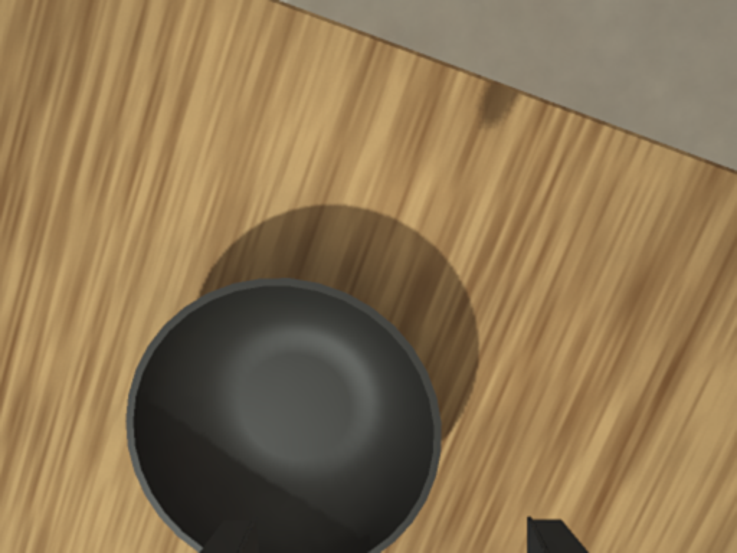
What's the as-the-crow-flies distance from point <452, 390> to the bowl at <284, 419>? Use centimeters.
7.6 cm
If I'm looking through this camera, how far away is the bowl at <284, 419>? Use centimeters.
23.9 cm
How far is point <442, 473> from me, looking through this camera? Use centimeters.
24.3 cm
please estimate depth for point <193, 267>
Use centimeters.
23.5 cm
Depth reading at point <0, 156>? Use centimeters.
23.2 cm
how far away is point <452, 390> from the camera in this shot
Use centimeters.
23.7 cm
I want to know how far point <95, 522> is from the camera. Use centimeters.
25.6 cm
Point <148, 274> is how far from the camera? Use centimeters.
23.7 cm
